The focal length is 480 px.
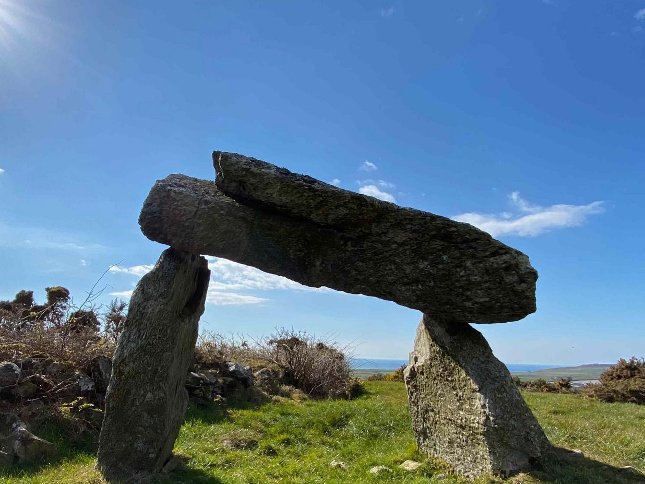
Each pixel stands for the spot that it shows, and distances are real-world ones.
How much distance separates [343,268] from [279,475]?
11.0 feet

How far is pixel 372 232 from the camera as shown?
22.3ft

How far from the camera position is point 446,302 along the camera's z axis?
711 cm

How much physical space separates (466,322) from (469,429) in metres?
1.64

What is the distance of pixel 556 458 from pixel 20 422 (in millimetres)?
8667

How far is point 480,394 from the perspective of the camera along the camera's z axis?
7.13 meters

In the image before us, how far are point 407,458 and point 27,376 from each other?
733 cm

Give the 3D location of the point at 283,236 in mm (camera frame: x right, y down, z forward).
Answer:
(-558, -55, 6764)

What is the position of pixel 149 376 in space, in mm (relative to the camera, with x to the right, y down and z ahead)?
(-2456, 1905, 6532)

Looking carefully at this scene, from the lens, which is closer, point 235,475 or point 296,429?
point 235,475

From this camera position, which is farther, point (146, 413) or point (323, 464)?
point (323, 464)

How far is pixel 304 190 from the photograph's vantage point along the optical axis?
642 cm

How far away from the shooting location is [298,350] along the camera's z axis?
55.3 feet

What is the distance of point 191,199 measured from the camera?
6.55 metres

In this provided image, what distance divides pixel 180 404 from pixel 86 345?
15.3ft

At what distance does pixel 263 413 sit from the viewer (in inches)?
443

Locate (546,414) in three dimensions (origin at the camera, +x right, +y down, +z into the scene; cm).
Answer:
(585, 455, 1253)

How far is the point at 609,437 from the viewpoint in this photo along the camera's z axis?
363 inches

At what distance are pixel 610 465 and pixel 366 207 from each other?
545cm

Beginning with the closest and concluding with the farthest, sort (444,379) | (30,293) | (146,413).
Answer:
1. (146,413)
2. (444,379)
3. (30,293)

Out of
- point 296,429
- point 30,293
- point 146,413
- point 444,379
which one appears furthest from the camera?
point 30,293

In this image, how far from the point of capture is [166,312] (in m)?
6.70

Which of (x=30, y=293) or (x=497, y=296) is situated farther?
(x=30, y=293)
